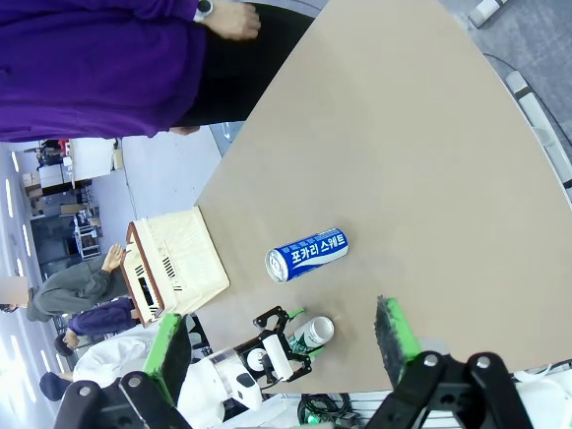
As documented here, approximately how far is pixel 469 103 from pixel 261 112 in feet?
1.381

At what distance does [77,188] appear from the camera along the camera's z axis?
6010 mm

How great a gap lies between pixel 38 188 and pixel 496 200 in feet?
23.805

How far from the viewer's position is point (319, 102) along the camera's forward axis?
0.558 meters

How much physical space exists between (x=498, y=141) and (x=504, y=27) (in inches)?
35.55

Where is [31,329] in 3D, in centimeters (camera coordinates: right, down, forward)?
(-424.5, 190.1, 459.4)

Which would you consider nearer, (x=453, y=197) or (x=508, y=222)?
(x=508, y=222)

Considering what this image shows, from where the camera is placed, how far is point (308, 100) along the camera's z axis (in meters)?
0.575

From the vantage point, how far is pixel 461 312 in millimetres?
431

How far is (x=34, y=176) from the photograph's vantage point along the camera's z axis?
5.587 meters

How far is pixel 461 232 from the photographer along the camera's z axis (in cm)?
41.3

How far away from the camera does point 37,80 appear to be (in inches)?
19.68

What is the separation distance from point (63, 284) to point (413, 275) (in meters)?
1.896

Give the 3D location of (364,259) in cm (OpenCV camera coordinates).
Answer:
(12.6, 7.2, 55.5)

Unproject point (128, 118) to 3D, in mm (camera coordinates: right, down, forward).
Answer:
(-329, -201, 671)

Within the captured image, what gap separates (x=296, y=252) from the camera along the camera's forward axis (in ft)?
1.678

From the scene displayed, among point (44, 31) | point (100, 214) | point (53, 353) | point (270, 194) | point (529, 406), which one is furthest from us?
point (100, 214)

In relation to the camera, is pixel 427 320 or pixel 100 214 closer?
pixel 427 320

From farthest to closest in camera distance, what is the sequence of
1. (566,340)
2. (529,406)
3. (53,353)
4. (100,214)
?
(100,214) → (53,353) → (529,406) → (566,340)

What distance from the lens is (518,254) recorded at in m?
0.354

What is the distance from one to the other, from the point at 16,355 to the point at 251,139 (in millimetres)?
4881

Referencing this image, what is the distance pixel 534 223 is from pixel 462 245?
10.4 centimetres

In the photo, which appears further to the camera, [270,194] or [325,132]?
[270,194]
